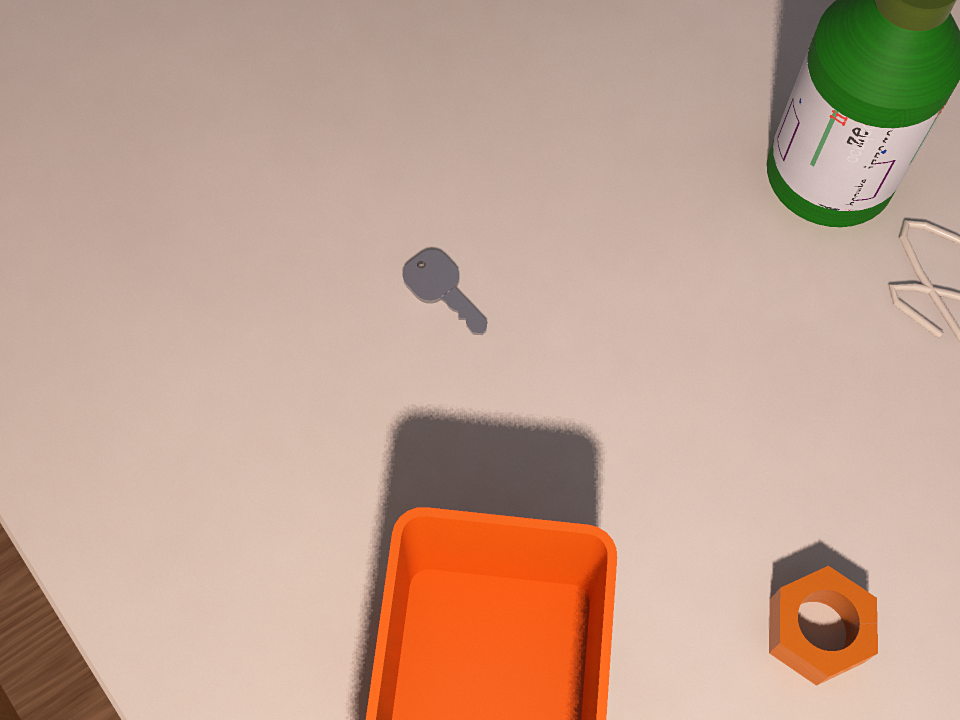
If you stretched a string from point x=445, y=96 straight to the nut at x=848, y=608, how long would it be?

They're about 0.306m apart.

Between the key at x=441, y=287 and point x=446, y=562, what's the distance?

0.133m or so.

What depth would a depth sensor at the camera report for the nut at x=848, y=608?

It's about 0.520m away.

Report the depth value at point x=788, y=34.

Somewhere near 0.653m.

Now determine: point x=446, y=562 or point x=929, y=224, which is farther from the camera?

Point x=929, y=224, it's more distant.

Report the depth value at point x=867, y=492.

Maybe 0.554m.

